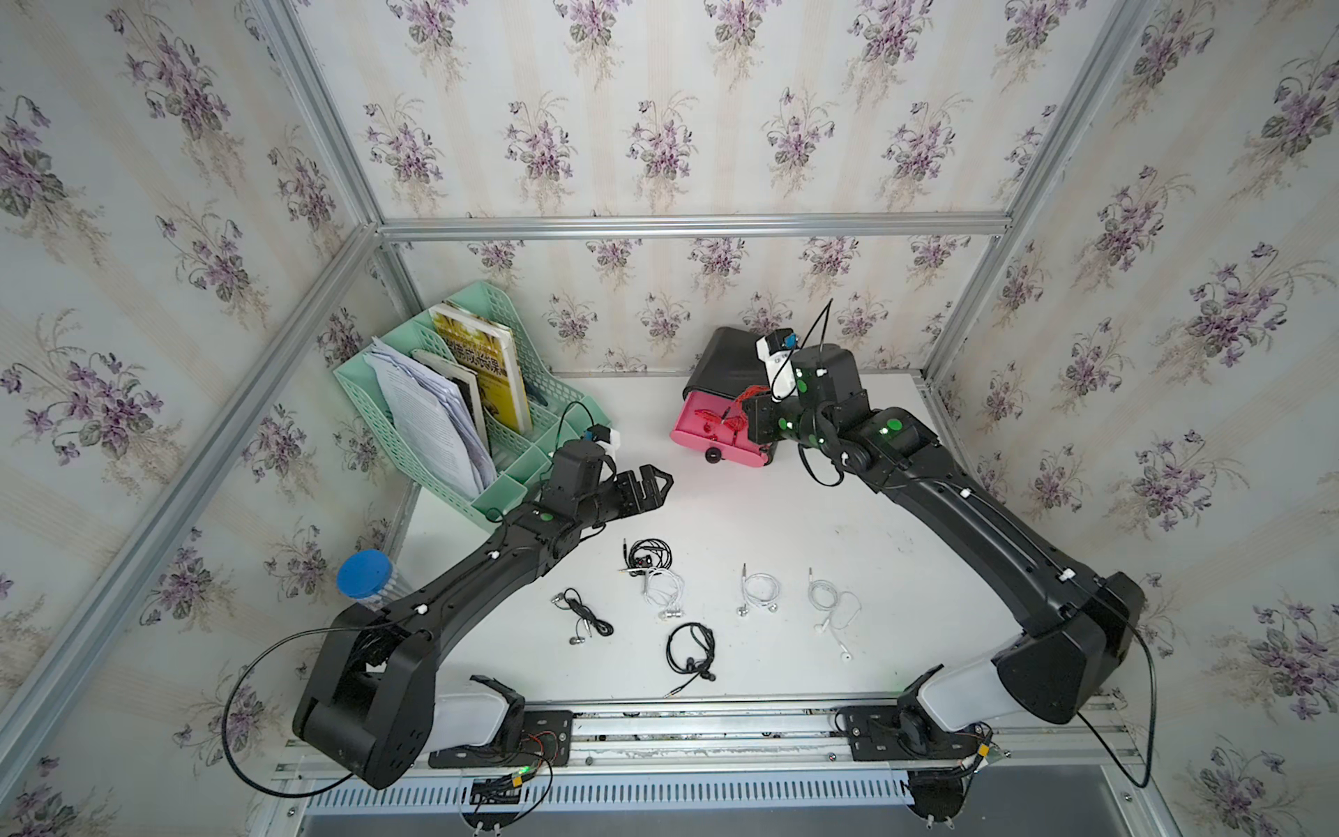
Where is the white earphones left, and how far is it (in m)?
(663, 589), 0.897 m
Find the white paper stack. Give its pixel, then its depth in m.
(427, 406), 0.848 m
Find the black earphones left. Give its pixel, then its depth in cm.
(570, 598), 87.8 cm
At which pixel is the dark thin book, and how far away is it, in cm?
(464, 379), 93.0 cm
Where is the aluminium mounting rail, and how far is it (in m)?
(662, 732), 0.766 m
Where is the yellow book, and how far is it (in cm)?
(487, 347), 93.3 cm
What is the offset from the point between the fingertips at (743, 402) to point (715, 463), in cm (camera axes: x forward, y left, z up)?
15.1, 2.9, -10.4
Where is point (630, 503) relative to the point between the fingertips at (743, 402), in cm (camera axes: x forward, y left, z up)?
-1.9, 16.8, -15.0
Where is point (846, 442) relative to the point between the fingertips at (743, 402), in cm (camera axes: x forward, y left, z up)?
-22.9, -7.8, -5.2
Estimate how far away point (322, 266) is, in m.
0.842
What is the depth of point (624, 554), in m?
0.935
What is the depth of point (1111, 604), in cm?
41.1
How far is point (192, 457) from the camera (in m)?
0.598
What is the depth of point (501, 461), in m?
1.075
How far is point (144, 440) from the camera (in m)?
0.560
